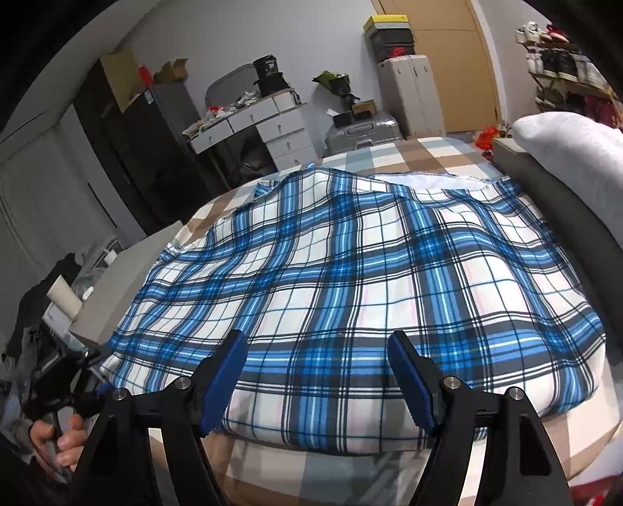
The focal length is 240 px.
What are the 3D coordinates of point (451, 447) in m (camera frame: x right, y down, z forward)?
(0.036, 0.048, 0.044)

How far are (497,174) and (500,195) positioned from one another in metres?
0.073

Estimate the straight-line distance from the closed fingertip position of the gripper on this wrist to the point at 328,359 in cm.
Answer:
2.3

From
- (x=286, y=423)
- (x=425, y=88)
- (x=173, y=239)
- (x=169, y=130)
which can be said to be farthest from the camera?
(x=169, y=130)

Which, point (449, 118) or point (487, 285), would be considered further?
point (449, 118)

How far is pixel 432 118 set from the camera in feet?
3.868

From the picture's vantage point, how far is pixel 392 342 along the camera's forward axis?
0.350 ft

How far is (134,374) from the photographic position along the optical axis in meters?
0.194

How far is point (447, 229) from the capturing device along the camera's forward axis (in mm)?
186

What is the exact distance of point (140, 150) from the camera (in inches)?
57.30

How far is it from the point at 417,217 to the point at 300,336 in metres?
0.151

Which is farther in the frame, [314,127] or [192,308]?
[314,127]

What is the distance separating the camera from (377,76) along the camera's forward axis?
53.03 inches

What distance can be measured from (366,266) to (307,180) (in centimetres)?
17.9

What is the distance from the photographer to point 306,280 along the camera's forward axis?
21.2cm

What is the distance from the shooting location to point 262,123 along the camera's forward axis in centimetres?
139.3

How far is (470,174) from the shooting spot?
0.994ft

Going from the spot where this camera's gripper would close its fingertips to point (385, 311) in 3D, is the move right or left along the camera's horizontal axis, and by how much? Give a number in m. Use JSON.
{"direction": "right", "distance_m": 0.044}

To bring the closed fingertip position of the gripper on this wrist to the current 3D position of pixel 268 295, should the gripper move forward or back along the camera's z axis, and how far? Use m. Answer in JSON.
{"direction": "forward", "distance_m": 0.087}

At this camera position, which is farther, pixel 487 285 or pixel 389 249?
pixel 389 249

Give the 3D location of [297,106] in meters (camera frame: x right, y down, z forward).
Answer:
(-0.144, -1.088, 1.348)

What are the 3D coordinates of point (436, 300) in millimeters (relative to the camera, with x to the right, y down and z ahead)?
(79, 21, 148)

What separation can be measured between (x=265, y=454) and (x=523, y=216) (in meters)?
0.343

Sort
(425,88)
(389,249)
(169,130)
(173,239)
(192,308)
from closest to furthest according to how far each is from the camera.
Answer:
(389,249) < (192,308) < (173,239) < (425,88) < (169,130)

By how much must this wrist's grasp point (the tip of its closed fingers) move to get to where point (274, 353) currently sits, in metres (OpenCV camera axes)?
(-0.032, 0.021, 0.029)

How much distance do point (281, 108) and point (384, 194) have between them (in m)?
1.492

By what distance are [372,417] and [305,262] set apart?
15.9 centimetres
